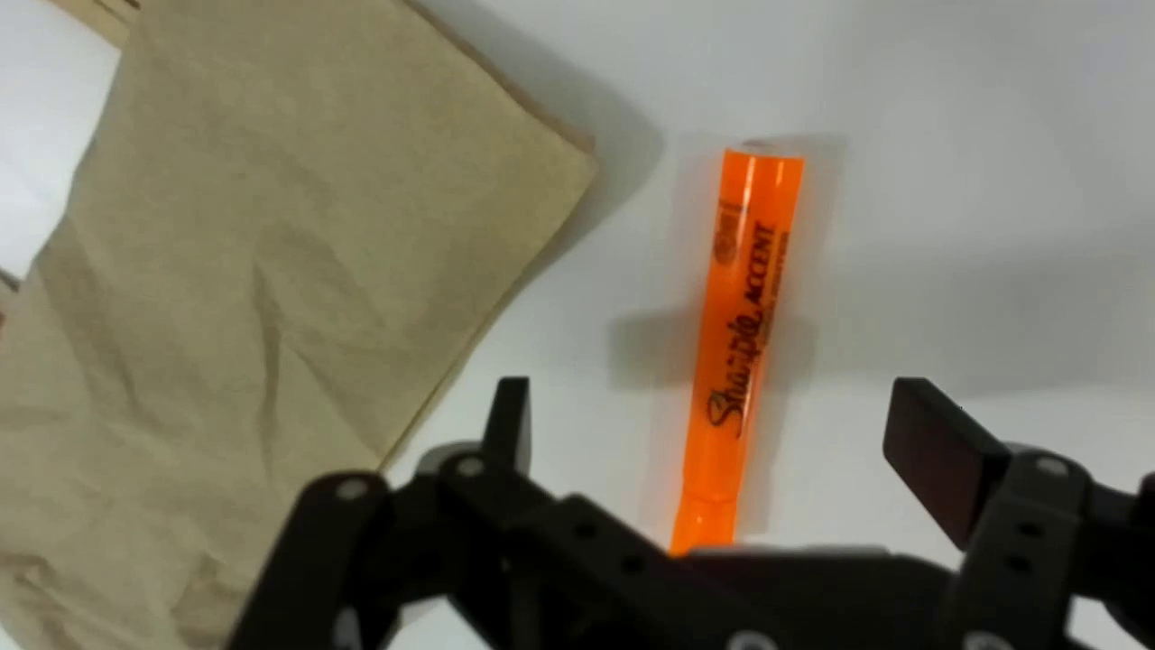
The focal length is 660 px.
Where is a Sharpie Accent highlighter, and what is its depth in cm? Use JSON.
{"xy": [738, 334], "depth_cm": 16.1}
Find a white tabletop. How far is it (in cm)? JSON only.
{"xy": [975, 163], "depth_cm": 15.8}
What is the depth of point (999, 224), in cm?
16.3
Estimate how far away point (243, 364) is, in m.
0.18
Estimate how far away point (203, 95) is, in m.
0.15
